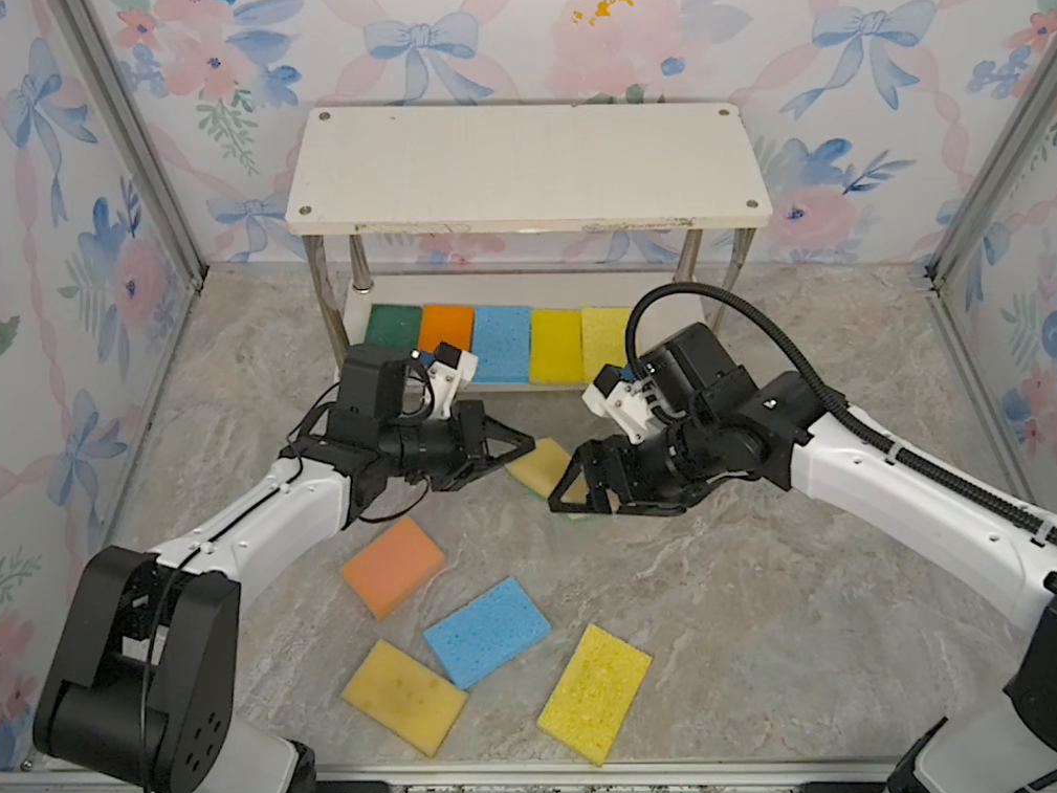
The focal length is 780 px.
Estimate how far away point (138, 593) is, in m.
0.484
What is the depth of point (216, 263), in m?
1.263
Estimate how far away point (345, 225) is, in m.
0.792
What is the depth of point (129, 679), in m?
0.463
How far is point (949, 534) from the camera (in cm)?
49.6
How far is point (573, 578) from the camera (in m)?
0.919
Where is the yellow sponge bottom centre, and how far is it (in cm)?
(590, 707), 81.4 cm
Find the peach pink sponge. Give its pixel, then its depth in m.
(391, 570), 0.909 m
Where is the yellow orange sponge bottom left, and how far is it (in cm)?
(411, 701), 81.3 cm
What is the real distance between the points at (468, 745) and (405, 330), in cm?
50.5
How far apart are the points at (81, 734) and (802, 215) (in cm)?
109.8
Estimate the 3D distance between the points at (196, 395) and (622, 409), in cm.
63.8
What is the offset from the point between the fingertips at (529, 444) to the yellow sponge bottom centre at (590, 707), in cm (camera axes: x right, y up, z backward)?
6.3, -27.0, 2.8
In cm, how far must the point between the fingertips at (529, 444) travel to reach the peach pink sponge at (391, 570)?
23.2
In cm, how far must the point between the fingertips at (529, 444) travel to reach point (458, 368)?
11.3
